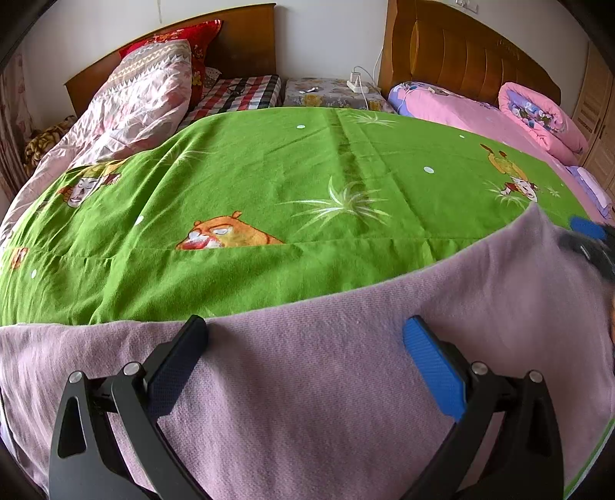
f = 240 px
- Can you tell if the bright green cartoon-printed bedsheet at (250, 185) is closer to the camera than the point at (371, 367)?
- Nope
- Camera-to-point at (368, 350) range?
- Approx. 4.0 inches
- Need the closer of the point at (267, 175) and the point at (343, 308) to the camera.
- The point at (343, 308)
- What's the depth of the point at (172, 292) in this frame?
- Approx. 4.7 inches
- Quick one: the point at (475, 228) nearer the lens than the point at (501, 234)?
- Nope
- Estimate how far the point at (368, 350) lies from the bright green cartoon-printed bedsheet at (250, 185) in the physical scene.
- Approx. 6.0 inches
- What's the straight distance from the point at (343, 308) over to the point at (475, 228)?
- Approx. 5.8 inches
